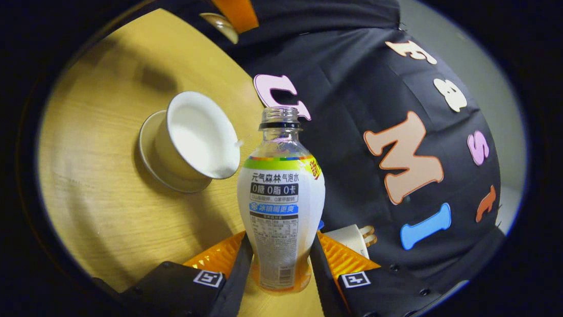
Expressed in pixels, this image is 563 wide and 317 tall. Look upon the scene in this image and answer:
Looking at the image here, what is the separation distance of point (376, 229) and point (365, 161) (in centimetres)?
36.7

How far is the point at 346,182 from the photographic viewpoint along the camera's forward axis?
0.690 meters

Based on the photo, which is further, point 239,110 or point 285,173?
point 239,110

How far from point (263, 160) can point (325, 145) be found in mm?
707

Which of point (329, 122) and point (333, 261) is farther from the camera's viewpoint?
point (329, 122)

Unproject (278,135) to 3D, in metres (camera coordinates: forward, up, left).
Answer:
(0.107, 0.018, 0.002)

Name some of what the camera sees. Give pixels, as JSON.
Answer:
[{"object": "teacup", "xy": [196, 142]}, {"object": "water bottle", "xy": [281, 200]}]

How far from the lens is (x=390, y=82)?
62.7 cm

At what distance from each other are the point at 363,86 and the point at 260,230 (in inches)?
34.91

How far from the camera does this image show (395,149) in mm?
588

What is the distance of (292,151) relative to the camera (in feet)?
0.330

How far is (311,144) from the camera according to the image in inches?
31.43

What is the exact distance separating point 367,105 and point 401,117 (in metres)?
0.185

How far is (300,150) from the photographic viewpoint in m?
0.104

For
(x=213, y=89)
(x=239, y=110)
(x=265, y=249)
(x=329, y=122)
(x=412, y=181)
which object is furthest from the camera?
(x=329, y=122)

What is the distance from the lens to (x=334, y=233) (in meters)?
0.474

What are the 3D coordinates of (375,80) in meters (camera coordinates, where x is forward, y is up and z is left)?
(0.668, 0.471, -0.493)

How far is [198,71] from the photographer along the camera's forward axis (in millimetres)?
312
